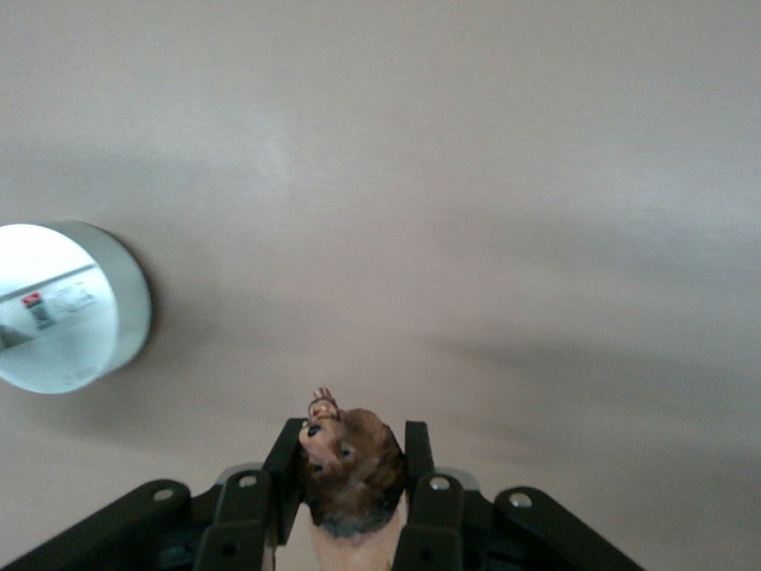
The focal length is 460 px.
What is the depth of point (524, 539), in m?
0.10
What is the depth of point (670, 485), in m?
0.32
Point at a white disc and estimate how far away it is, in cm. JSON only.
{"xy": [67, 307], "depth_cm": 30.7}
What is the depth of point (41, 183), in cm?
32.2
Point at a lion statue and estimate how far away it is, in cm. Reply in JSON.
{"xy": [350, 471], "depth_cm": 12.2}
